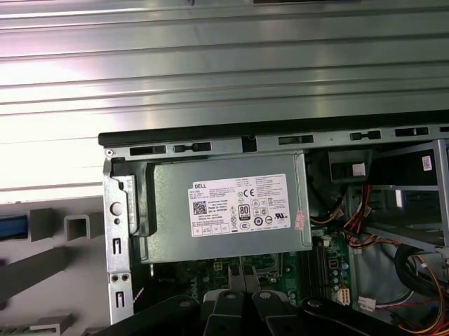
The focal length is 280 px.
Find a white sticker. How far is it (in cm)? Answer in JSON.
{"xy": [224, 211], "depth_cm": 21.6}
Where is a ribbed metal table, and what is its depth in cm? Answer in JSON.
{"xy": [210, 64], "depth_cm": 38.3}
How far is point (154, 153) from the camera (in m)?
0.207
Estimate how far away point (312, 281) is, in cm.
34.9
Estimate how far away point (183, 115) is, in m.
0.379
